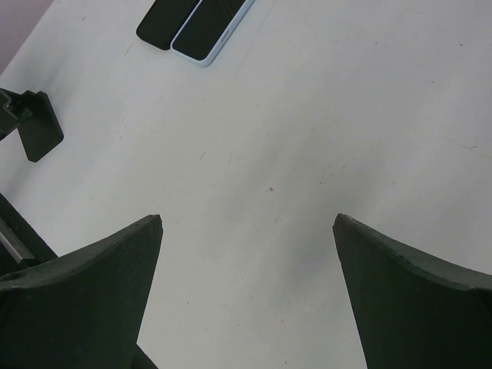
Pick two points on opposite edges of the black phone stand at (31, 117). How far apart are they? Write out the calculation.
Actual size ≈ 12.1 cm
Opposite edges: (31, 91), (31, 161)
Size in the image = 161 - 91 = 70 px
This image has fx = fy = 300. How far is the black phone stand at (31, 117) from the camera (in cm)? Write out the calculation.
Distance from the camera = focal length × actual size / size in the image = 300 × 12.1 / 70 = 51.9 cm
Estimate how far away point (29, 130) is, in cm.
50.4
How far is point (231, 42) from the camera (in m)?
0.428
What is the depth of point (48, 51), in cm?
54.8
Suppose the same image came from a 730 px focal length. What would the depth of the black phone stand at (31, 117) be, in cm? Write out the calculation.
Distance from the camera = focal length × actual size / size in the image = 730 × 12.1 / 70 = 126.2 cm
